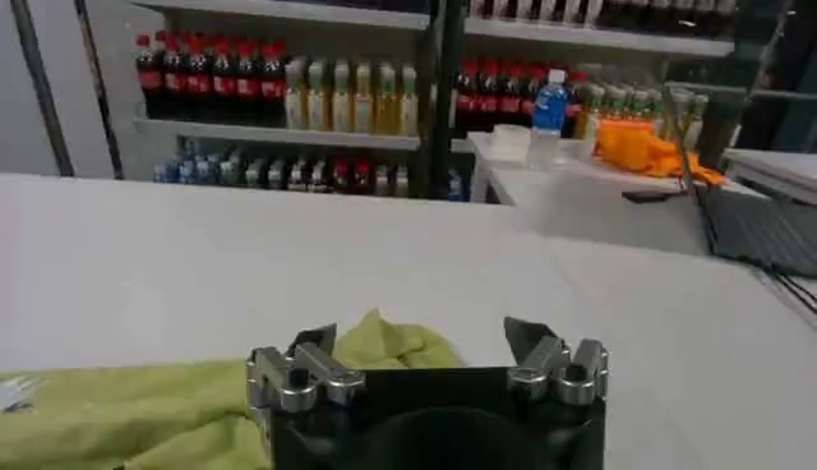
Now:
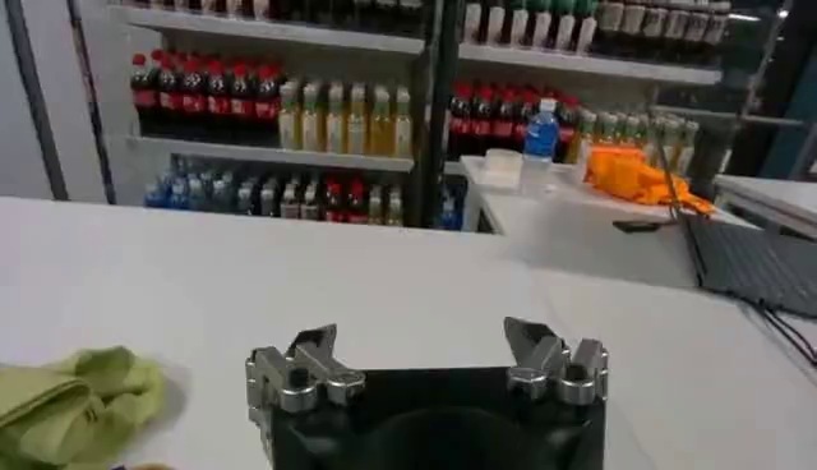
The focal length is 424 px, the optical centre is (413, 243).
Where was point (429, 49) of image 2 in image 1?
[434, 24]
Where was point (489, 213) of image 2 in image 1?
[497, 187]
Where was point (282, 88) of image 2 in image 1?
[287, 67]
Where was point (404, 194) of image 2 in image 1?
[410, 173]
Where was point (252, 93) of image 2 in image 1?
[257, 73]
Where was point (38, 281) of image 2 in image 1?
[62, 252]
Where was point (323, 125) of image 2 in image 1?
[329, 104]
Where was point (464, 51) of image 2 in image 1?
[469, 26]
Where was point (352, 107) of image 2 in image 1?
[358, 86]
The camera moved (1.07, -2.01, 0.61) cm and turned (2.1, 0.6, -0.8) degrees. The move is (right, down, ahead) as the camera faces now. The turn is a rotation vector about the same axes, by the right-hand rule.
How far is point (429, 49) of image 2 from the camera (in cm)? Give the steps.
Match in image 1: (434, 24)
Lens distortion: small
Corrected for the turn = (434, 24) rotated by (-2.1, -0.6, 0.8) degrees = (432, 44)
Parallax in y = 44 - 49 = -5 px, too small to triangulate
Depth: about 117.1 cm
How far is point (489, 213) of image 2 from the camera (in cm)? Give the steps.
Match in image 1: (497, 187)
Lens distortion: small
Corrected for the turn = (497, 187) rotated by (-2.1, -0.6, 0.8) degrees = (493, 204)
Parallax in y = 204 - 213 = -9 px, too small to triangulate
Depth: about 83.5 cm
